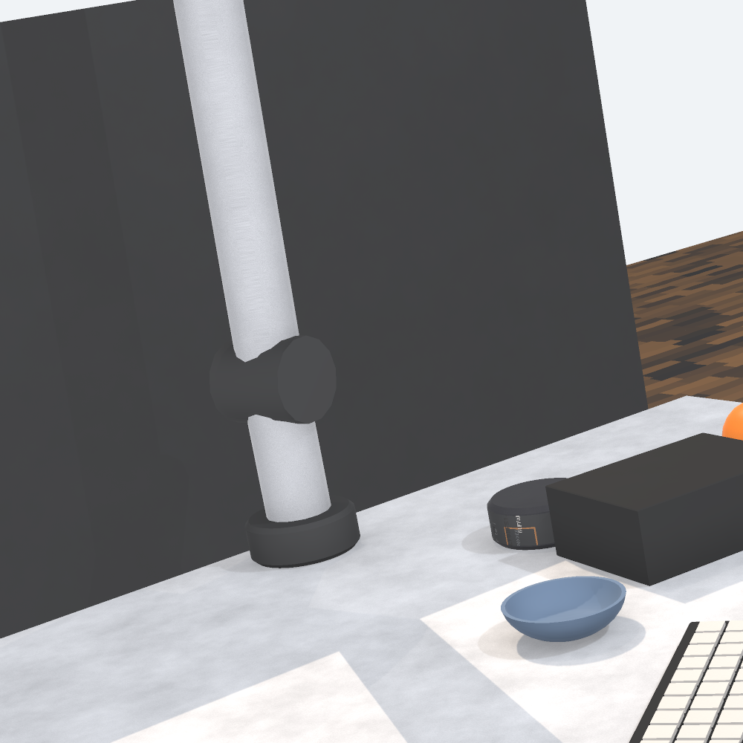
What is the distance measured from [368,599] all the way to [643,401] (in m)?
0.61

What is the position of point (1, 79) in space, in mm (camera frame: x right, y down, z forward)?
(-308, -243, 1410)

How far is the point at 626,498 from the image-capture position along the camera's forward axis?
4.044ft

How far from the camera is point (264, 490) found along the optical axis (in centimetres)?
142.3

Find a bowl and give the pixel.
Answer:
(565, 607)

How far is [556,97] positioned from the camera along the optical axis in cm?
171.6

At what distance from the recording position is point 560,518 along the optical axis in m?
1.29

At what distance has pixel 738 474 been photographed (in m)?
1.24

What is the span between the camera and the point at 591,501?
4.101 feet

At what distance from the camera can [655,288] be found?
6313 millimetres

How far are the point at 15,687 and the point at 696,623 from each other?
50.0 centimetres

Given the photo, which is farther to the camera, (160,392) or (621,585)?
(160,392)

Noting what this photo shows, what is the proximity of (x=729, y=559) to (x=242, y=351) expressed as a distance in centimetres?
42.9

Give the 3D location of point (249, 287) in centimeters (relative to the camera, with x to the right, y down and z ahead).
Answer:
(-10.0, -6.9, 137.9)

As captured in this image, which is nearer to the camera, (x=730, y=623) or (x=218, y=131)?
(x=730, y=623)

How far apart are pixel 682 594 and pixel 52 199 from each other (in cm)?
62.9

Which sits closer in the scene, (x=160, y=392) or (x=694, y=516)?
(x=694, y=516)

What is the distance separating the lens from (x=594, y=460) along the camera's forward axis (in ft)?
5.12
